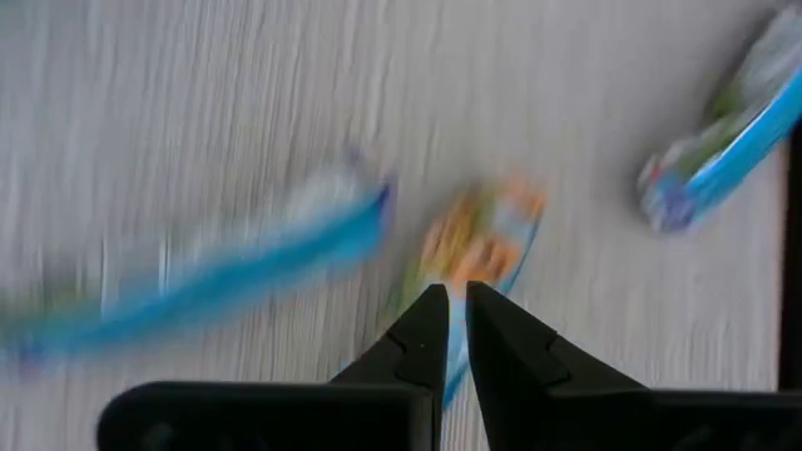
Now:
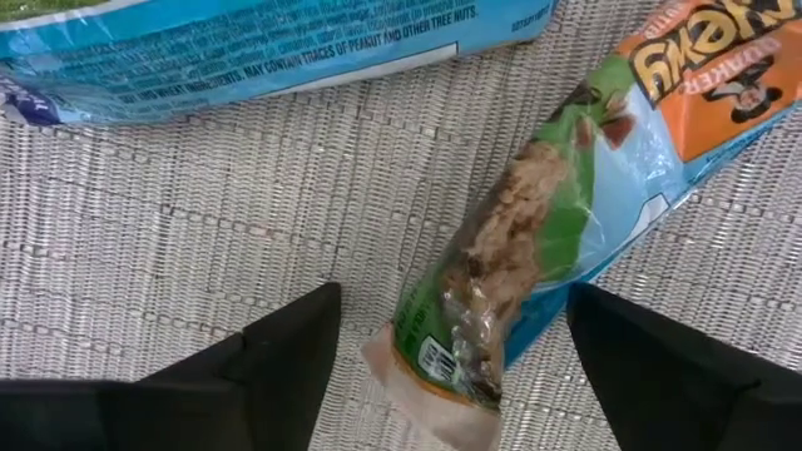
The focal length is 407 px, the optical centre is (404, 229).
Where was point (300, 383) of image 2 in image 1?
on the gripper
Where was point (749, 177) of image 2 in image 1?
hidden
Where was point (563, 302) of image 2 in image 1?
on the gripper
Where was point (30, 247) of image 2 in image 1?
out of view
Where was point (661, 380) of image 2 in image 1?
on the gripper
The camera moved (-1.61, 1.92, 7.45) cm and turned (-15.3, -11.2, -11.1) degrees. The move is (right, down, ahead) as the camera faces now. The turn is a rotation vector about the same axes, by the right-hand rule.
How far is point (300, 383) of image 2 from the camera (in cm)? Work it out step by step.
In image 1: it moves with the camera, so can't triangulate
Estimated depth ~ 7.6 cm
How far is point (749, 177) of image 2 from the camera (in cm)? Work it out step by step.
In image 1: hidden, so can't triangulate
Estimated depth ~ 11.1 cm
